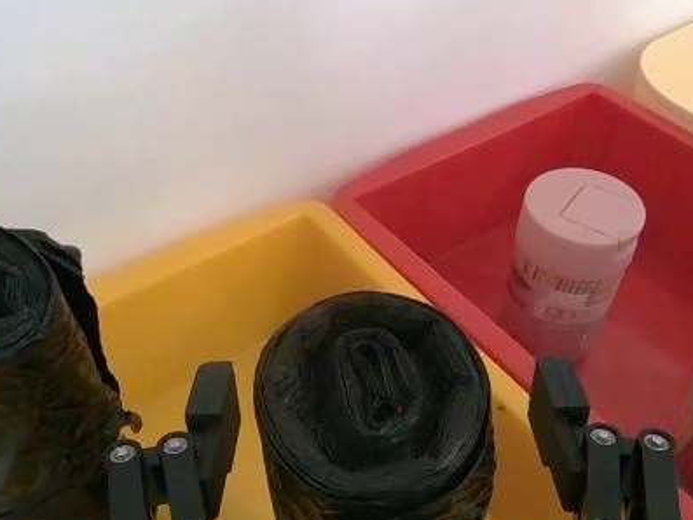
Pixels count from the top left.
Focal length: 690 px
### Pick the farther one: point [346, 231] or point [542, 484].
point [346, 231]

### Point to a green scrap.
not in view

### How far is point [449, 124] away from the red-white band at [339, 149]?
no red-white band visible

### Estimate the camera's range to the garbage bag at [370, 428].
132 millimetres

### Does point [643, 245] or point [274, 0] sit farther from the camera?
point [643, 245]

